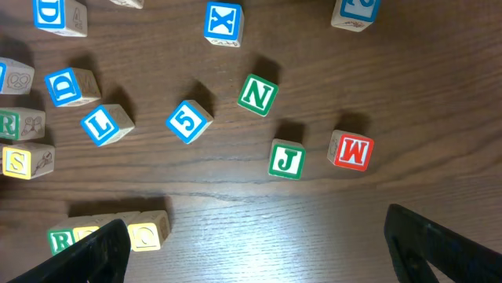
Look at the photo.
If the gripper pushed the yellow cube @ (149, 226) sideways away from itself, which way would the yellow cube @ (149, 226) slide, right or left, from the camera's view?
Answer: Left.
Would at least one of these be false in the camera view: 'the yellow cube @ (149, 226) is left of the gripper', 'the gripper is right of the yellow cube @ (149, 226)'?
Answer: No.
